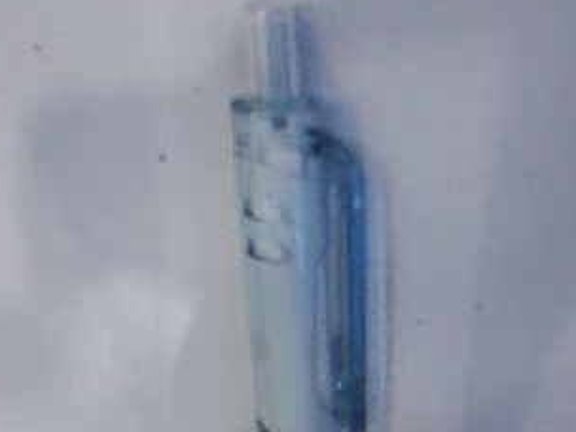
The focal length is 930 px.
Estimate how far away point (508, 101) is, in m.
0.114
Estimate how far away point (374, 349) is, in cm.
12.6
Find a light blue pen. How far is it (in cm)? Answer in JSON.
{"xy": [300, 182], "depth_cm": 11.2}
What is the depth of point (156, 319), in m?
0.130
